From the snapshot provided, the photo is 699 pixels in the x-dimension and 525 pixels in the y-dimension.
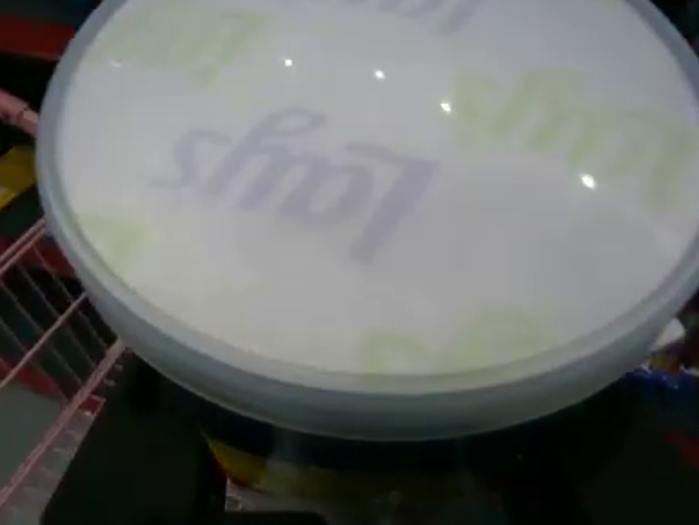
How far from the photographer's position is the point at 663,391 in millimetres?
821

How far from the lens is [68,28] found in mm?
687

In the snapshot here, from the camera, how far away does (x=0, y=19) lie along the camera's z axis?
711mm

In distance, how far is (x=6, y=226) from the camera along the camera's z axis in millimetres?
986

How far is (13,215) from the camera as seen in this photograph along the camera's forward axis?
1.005 m

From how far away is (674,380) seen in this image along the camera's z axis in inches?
32.13
